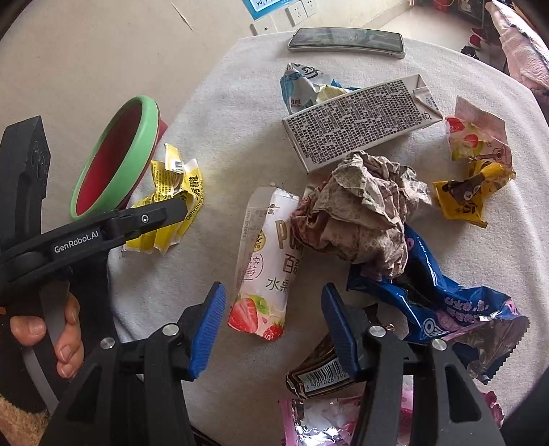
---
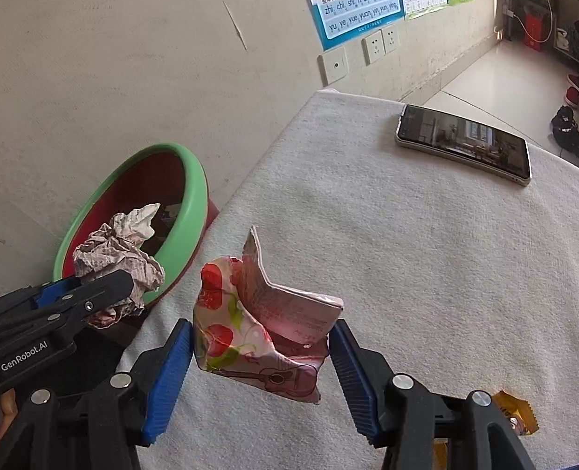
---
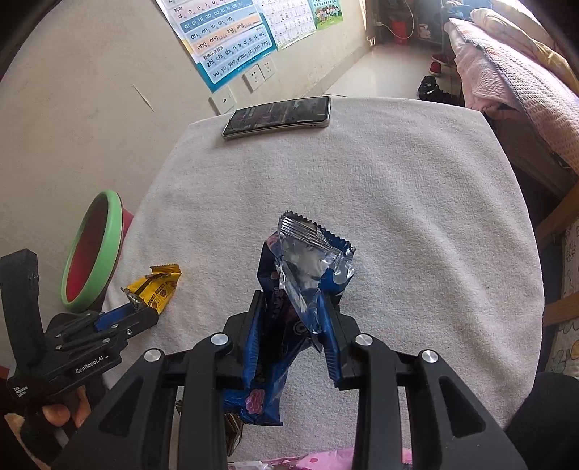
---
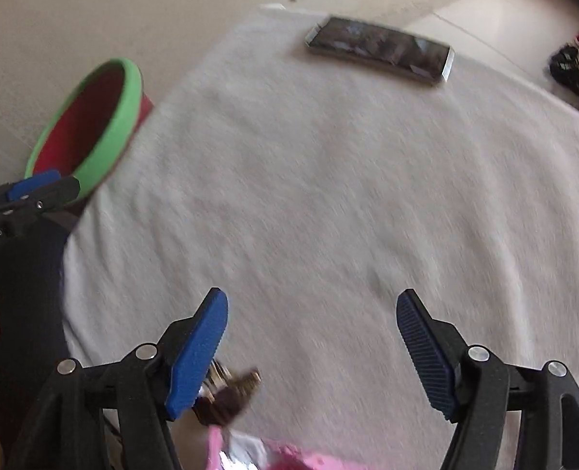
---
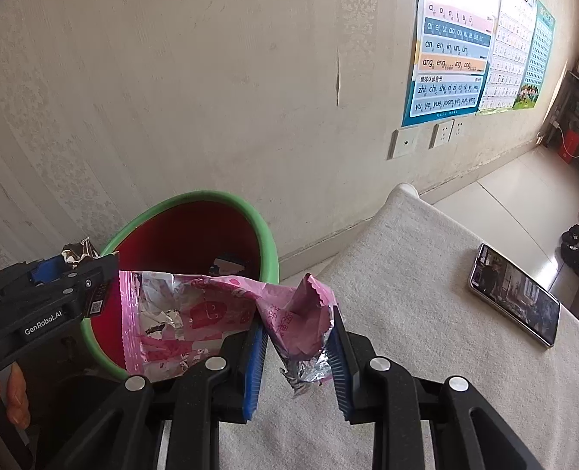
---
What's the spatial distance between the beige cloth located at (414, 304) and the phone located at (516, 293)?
Measured in 3D, the distance from the beige cloth located at (414, 304) to the phone located at (516, 293) is 14.3 centimeters.

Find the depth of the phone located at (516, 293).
Seen from the camera, the phone located at (516, 293) lies at a depth of 22.3 centimeters.

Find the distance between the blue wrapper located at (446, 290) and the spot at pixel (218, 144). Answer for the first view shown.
Going straight from the blue wrapper located at (446, 290) to the spot at pixel (218, 144) covers 23.5 centimeters.

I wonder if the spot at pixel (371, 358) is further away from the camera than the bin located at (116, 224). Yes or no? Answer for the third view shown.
no

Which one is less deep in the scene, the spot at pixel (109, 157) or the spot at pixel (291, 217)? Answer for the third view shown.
From the camera's viewpoint, the closer of the spot at pixel (109, 157) and the spot at pixel (291, 217) is the spot at pixel (291, 217).

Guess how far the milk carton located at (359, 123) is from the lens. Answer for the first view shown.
The estimated depth of the milk carton located at (359, 123) from the camera is 11.9 centimeters.

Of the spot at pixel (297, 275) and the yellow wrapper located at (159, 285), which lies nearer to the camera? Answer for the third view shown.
The spot at pixel (297, 275) and the yellow wrapper located at (159, 285) differ in depth, and the closer of them is the spot at pixel (297, 275).

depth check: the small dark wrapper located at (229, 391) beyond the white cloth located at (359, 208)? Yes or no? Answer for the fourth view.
no

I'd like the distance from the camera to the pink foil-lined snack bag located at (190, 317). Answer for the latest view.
From the lens, the pink foil-lined snack bag located at (190, 317) is about 14.9 centimeters away.

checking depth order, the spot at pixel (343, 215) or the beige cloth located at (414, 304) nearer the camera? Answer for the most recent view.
Looking at the spot at pixel (343, 215) and the beige cloth located at (414, 304), what sits nearer the lens is the beige cloth located at (414, 304).

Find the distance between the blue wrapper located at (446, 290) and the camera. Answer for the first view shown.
The estimated depth of the blue wrapper located at (446, 290) from the camera is 9.2 centimeters.

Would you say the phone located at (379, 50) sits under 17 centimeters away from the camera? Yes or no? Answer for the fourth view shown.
no

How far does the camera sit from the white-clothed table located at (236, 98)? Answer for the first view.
The range from the camera to the white-clothed table located at (236, 98) is 24.1 centimeters.

